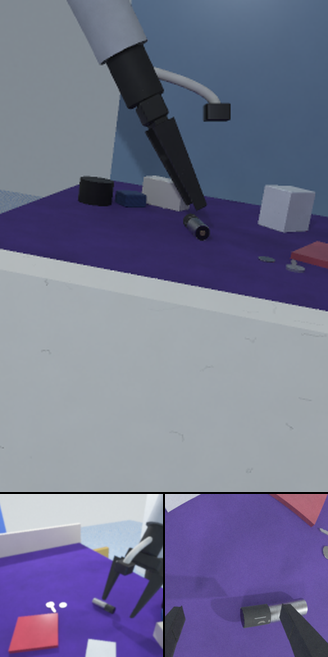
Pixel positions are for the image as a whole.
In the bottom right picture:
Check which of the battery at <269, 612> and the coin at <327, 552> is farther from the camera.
The coin
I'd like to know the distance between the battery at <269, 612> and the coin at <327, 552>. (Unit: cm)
13.0 cm
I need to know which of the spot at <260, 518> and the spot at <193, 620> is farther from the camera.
The spot at <260, 518>
